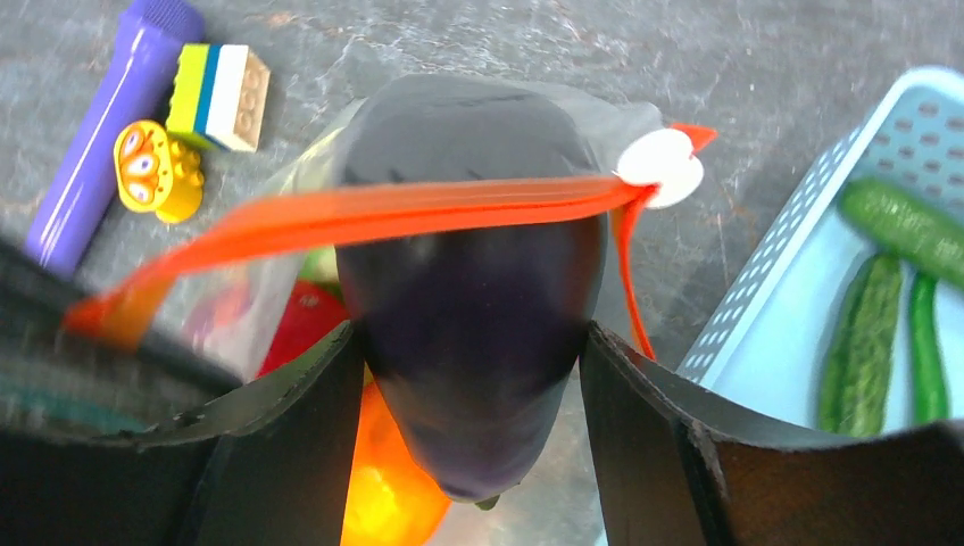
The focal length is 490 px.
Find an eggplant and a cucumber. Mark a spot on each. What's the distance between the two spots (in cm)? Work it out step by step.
Eggplant: at (470, 300), depth ≈ 10.6 cm
Cucumber: at (915, 232), depth ≈ 27.4 cm
Gap across the image ≈ 24.9 cm
Depth gap = 27.4 - 10.6 = 16.8 cm
Total distance = √(gap across the image² + depth gap²) = √(24.9² + 16.8²) = 30.0 cm
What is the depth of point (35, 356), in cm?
6.7
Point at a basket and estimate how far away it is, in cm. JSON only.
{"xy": [754, 357], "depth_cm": 30.1}
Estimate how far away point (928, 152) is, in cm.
26.5
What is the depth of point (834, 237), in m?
0.31
